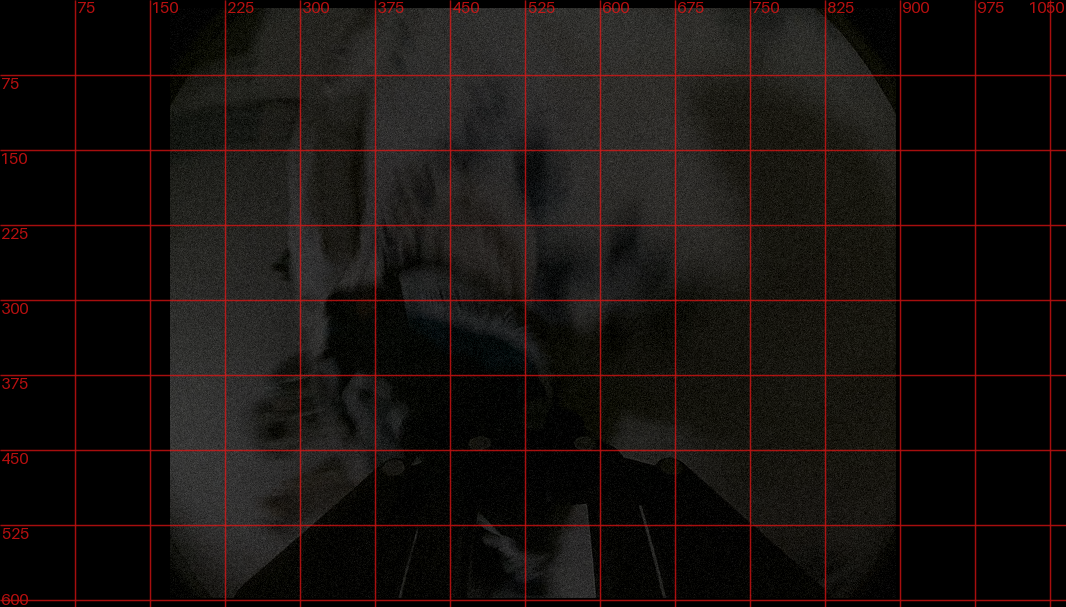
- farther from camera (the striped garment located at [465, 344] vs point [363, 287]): point [363, 287]
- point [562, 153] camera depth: 10.9 centimeters
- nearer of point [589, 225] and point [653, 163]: point [653, 163]
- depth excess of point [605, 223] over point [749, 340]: 2.8 centimeters
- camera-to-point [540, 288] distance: 12.8 centimeters
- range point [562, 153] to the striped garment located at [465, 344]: 11.3 centimeters
